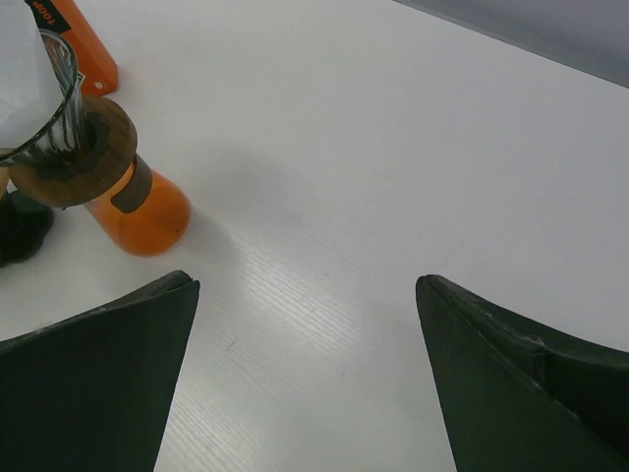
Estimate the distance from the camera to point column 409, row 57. 19.3 inches.
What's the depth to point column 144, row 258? 16.2 inches.
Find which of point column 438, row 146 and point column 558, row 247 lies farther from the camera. Point column 438, row 146.
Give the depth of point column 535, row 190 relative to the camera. 15.8 inches.
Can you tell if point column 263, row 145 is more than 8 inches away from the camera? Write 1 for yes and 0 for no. 1
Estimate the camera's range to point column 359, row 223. 15.9 inches.
